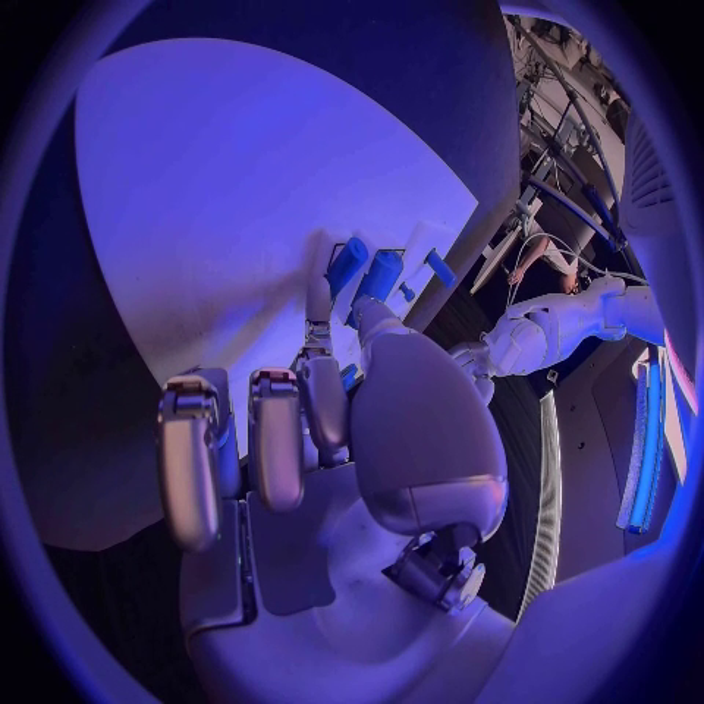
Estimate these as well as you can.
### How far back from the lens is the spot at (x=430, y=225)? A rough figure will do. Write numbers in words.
Nineteen centimetres.

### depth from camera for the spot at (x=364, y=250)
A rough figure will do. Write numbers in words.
Eleven centimetres.

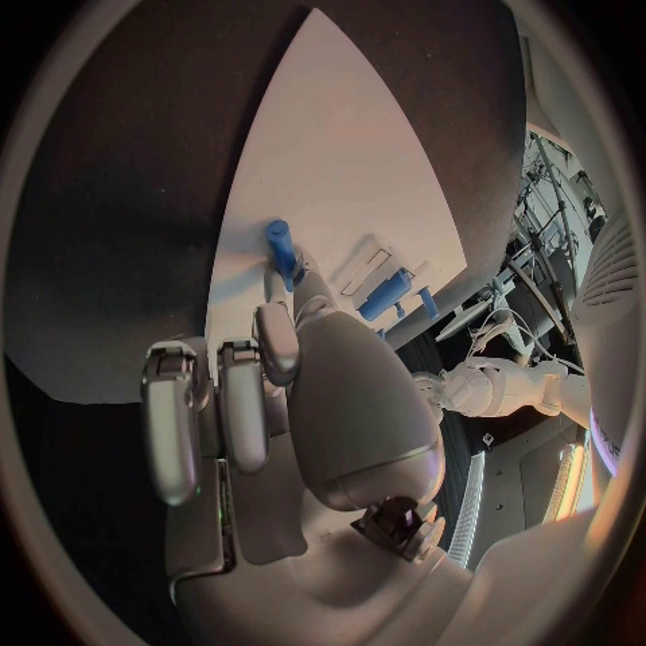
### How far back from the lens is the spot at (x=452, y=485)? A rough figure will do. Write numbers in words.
One hundred forty-two centimetres.

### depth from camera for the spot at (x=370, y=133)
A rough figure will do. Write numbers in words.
Eight centimetres.

